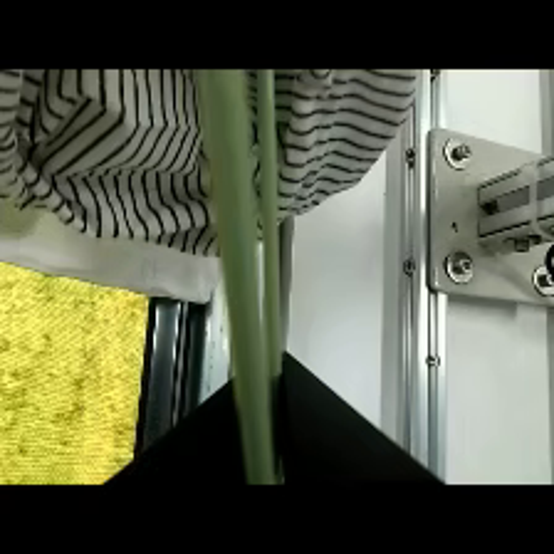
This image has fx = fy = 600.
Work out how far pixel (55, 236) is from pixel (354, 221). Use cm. 16.6 centimeters
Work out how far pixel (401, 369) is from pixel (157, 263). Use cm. 15.3 centimeters
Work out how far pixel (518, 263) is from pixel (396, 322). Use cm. 8.7 centimeters
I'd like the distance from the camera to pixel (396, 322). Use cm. 34.3 centimeters
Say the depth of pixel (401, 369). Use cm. 33.6 centimeters
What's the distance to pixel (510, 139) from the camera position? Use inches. 15.6 inches
